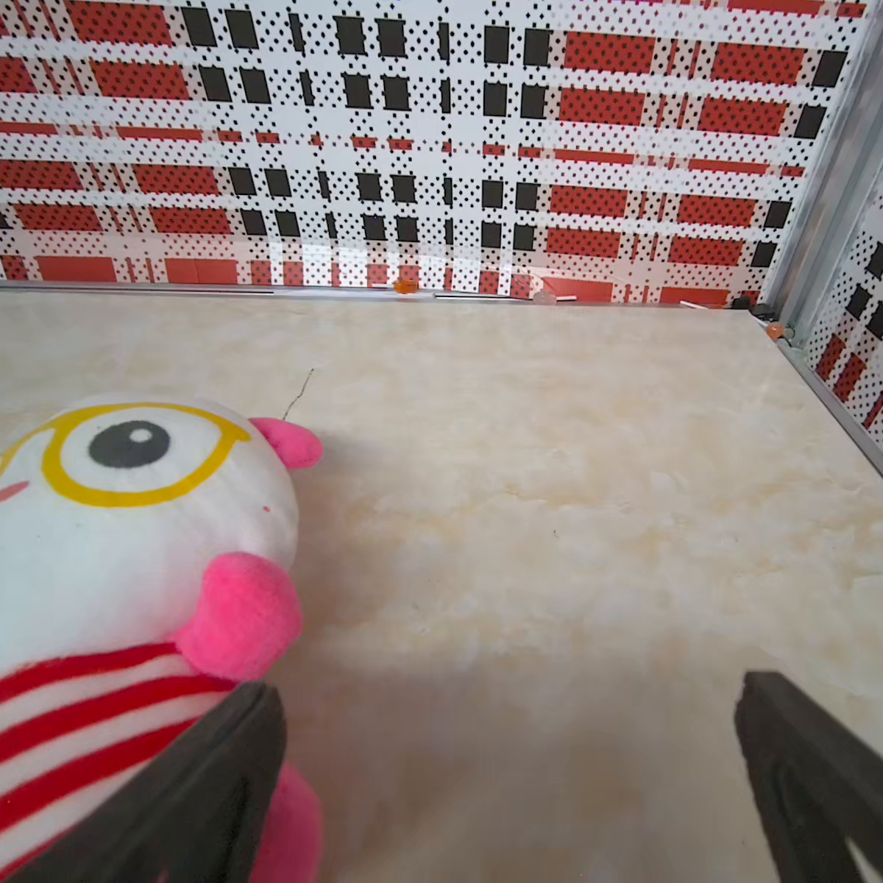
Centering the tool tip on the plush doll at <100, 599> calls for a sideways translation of 11 centimeters left.
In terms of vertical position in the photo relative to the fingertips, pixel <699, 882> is further down.
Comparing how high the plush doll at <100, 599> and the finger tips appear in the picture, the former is higher.
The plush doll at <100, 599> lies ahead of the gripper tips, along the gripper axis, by 4 centimeters.
